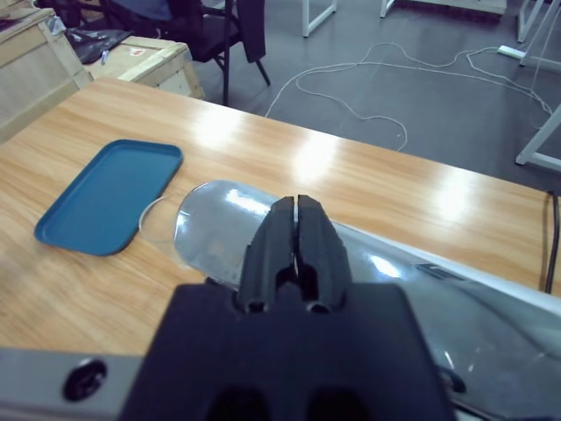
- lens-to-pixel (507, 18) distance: 2.53 m
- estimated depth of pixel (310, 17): 2.64 m
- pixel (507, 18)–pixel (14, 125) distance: 3.98 m
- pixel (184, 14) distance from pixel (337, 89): 1.07 m
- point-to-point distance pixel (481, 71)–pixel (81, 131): 2.58 m
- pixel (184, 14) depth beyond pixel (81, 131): 0.84 m
